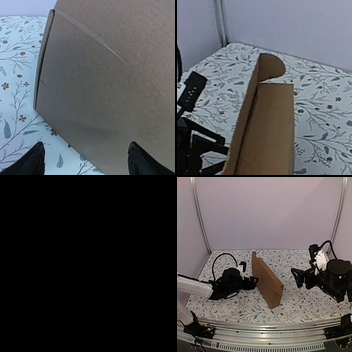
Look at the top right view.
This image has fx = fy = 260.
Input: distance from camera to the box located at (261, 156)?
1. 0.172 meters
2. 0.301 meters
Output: 2
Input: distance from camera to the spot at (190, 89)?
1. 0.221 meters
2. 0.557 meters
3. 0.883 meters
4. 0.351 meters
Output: 4
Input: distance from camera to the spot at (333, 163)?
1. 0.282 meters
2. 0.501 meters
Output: 2
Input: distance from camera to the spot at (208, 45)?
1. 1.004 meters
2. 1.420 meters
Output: 1
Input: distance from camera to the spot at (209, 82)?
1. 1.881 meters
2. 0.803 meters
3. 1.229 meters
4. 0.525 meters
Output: 2
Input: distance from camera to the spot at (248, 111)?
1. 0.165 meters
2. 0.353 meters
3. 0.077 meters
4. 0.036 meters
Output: 2
